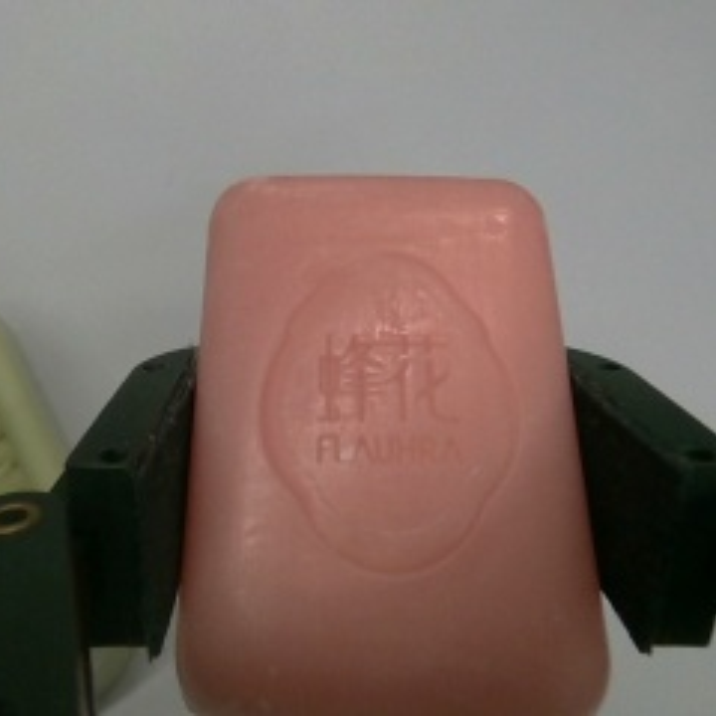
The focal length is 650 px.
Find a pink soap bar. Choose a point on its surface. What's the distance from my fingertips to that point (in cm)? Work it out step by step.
Where the fingertips would meet: at (359, 401), depth ≈ 11.4 cm
Pink soap bar: at (389, 583), depth ≈ 6.7 cm
Forward = object depth - fingertip depth = 6.7 - 11.4 = -4.7 cm
Right of the fingertips ≈ -0.1 cm
Down from the fingertips ≈ 1.6 cm
Distance = √(forward² + right² + down²) = √((-4.7)² + (-0.1)² + 1.6²) = 5.0 cm
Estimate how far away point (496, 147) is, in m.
0.25
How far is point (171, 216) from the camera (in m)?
0.23
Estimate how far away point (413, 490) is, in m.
0.07
